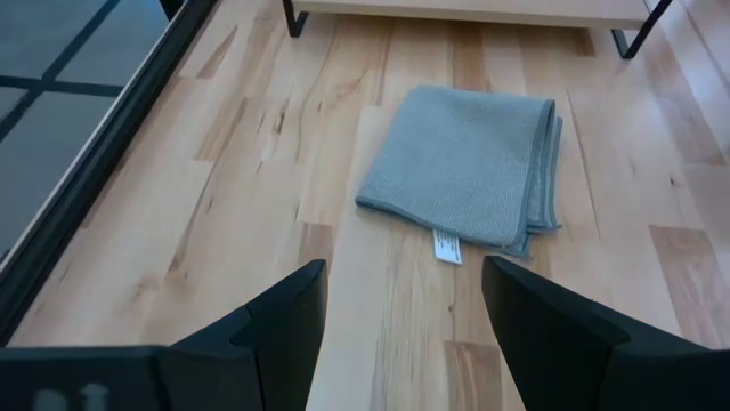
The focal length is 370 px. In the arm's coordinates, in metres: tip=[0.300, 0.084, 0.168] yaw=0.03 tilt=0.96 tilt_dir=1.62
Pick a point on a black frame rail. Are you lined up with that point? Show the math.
Black frame rail: pixel (26, 267)
Going straight down, the gripper lands at: (391, 384)
Gap right in the image ≈ -0.286 m
Gap up in the image ≈ 0.080 m
Image right, in the arm's axes = (cos(yaw), sin(yaw)) = (cos(0.03), sin(0.03)) = (1.000, 0.030)
Image up, in the arm's axes = (-sin(yaw), cos(yaw)) = (-0.030, 1.000)
Move = gap right × image right + gap up × image up = -0.286 × (1.000, 0.030) + 0.080 × (-0.030, 1.000) = (-0.288, 0.071) m
Target = tip + move = (0.300, 0.084) + (-0.288, 0.071) = (0.012, 0.155) m
Length of the move = √((-0.288)² + 0.071²) = 0.297 m
Lined up (within 0.02 m)? 0.297 ≥ 0.02, so no
